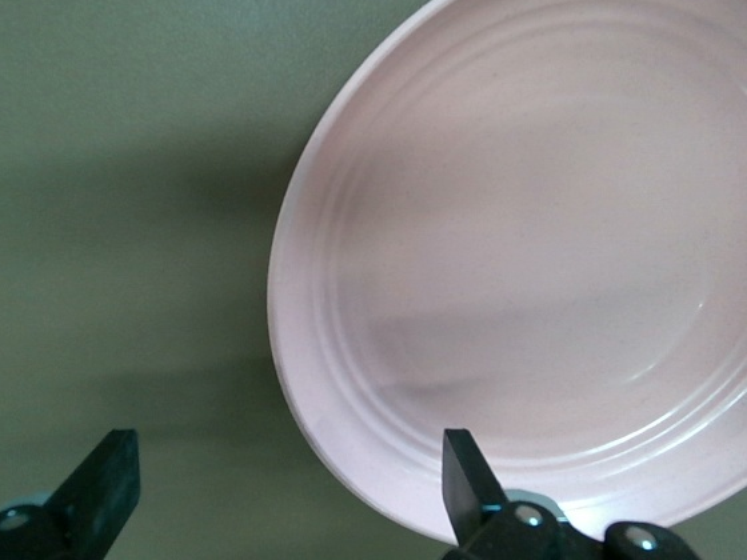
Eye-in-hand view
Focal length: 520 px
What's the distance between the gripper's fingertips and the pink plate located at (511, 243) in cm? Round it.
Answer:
Around 10 cm.
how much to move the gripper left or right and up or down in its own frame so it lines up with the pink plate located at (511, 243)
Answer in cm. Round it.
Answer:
7 cm to the right / 6 cm up.
